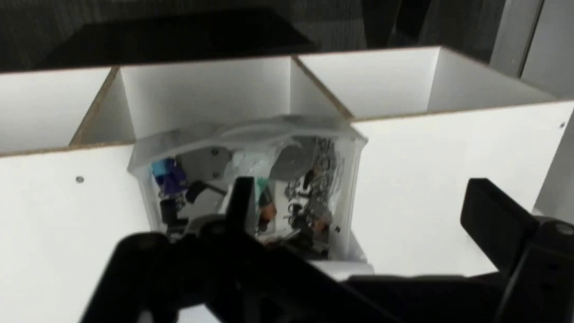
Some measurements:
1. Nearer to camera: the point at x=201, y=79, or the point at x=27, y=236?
the point at x=27, y=236
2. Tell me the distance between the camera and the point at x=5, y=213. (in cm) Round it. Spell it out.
thirty-nine centimetres
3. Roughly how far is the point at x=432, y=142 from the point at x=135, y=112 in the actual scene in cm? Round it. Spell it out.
forty-seven centimetres
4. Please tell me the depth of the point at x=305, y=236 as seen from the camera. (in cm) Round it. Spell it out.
thirty-two centimetres
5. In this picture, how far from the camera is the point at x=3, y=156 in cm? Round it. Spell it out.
thirty-seven centimetres
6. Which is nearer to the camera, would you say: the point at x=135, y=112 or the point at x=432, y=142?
the point at x=432, y=142
